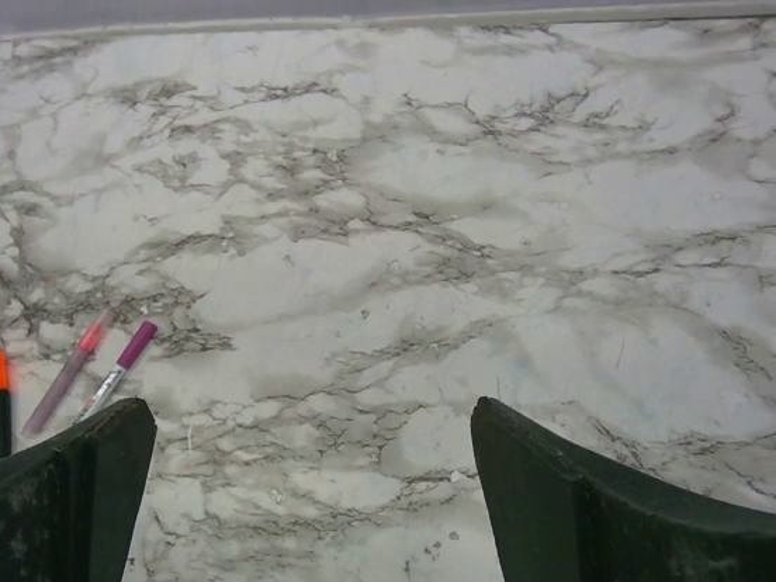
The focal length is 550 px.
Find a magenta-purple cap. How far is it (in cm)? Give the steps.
Location: (146, 331)
Edge pixels: (122, 367), (152, 322)
Apparent span = sqrt((152 - 122)^2 + (367 - 322)^2) = 54 px
True span: about 4.2 cm
Distance = focal length * true span / apparent span = 550 * 4.2 / 54 = 42.8 cm
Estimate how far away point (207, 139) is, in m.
0.51
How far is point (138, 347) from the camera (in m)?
0.44
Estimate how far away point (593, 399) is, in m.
0.36
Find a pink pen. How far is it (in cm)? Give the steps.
Location: (87, 345)
Edge pixels: (27, 435), (109, 312)
Apparent span = sqrt((109 - 27)^2 + (435 - 312)^2) = 148 px
True span: about 11.7 cm
Distance = focal length * true span / apparent span = 550 * 11.7 / 148 = 43.5 cm
